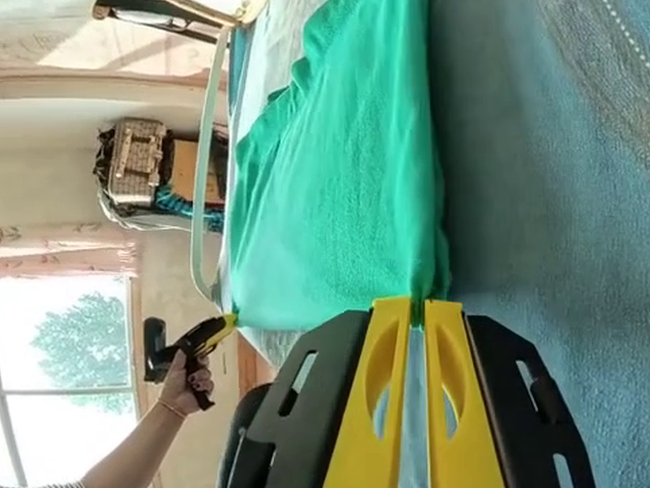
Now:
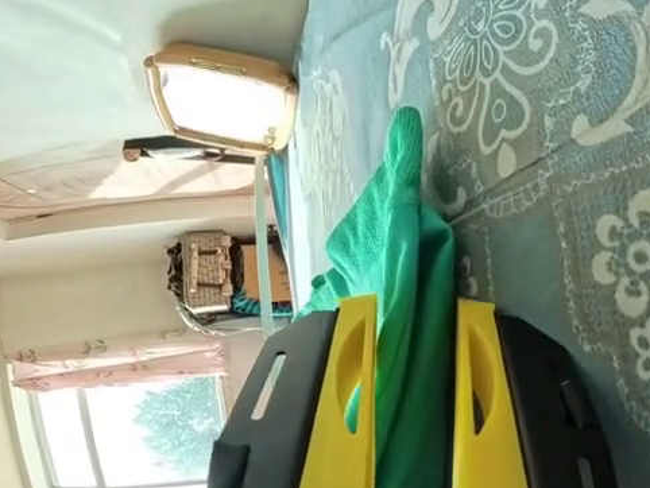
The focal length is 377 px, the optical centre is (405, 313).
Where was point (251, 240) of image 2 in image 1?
[189, 136]
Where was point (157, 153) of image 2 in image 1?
[125, 15]
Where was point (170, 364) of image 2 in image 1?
[81, 259]
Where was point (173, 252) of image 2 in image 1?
[105, 137]
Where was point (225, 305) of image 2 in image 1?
[148, 196]
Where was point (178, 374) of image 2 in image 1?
[89, 270]
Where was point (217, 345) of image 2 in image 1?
[132, 244]
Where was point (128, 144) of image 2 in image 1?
[101, 1]
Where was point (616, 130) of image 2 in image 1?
out of view
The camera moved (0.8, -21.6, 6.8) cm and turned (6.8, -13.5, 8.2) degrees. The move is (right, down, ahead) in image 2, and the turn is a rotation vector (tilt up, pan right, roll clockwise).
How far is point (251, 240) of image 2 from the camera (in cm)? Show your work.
In image 1: (189, 136)
Lens distortion: too large to triangulate
Estimated depth ≈ 244.3 cm
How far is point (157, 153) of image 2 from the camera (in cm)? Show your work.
In image 1: (125, 15)
Lens distortion: too large to triangulate
Estimated depth ≈ 105.9 cm
